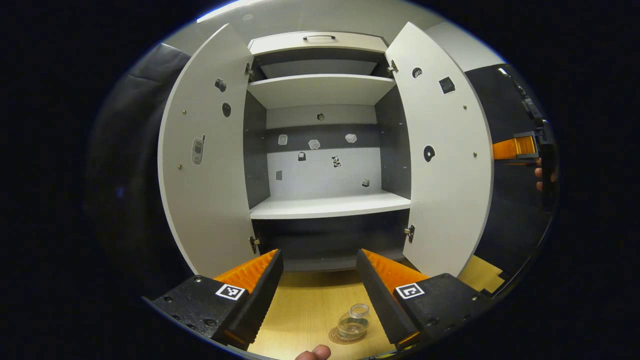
Give me the depth of the white cabinet at pixel x=325, y=205. (in metres)
Answer: 0.448
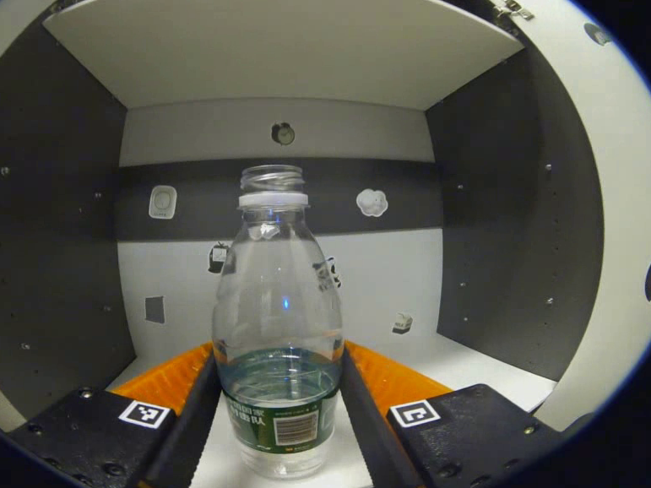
Give me the depth of pixel x=283, y=280. (in metres)
Answer: 0.106
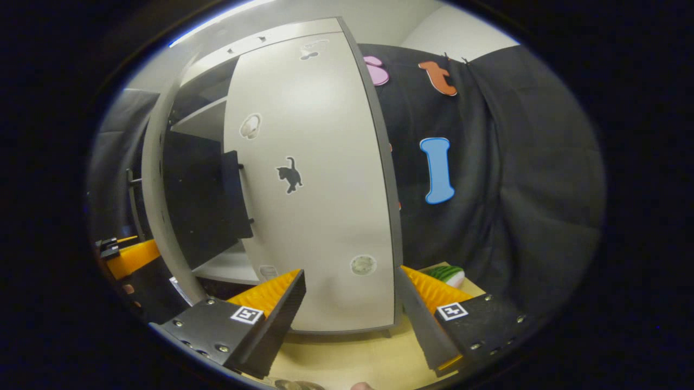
Give me the depth of pixel x=254, y=220. (in metres)
Answer: 0.259
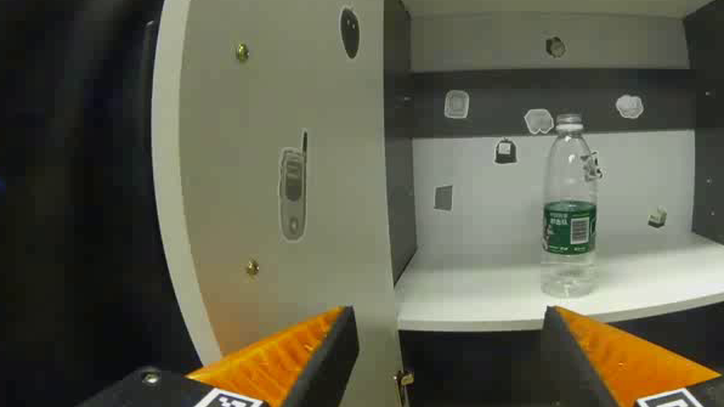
Give me the depth of the cabinet shelf at pixel x=465, y=295. (in metres)
Answer: 0.410
